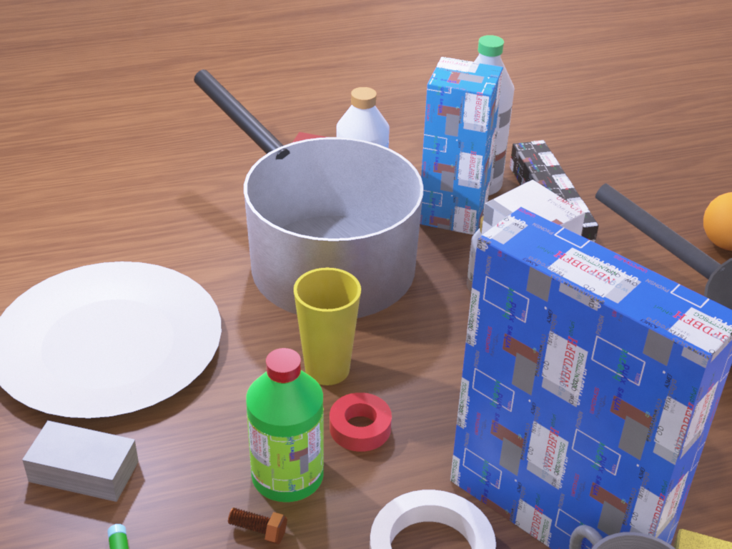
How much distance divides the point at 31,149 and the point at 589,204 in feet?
2.448

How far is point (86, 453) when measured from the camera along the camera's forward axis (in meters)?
0.994

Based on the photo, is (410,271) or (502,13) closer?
(410,271)

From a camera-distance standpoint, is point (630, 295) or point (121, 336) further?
point (121, 336)

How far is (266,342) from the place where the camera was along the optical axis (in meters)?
1.160

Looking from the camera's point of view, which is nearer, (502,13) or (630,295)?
(630,295)

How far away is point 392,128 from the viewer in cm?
150.4

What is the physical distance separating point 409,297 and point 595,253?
42.6 cm

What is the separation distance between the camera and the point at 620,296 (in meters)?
0.781

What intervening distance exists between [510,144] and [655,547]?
0.741 meters

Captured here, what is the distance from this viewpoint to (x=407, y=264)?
1198 millimetres

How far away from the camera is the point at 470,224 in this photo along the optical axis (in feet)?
4.294

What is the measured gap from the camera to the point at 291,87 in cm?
158.5

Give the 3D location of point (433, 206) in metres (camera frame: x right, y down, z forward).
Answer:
(0.083, -0.084, 1.308)

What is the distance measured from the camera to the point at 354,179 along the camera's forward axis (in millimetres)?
1298

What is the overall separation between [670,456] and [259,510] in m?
0.384

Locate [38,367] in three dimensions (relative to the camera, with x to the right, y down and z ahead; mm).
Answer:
(-342, 97, 1115)
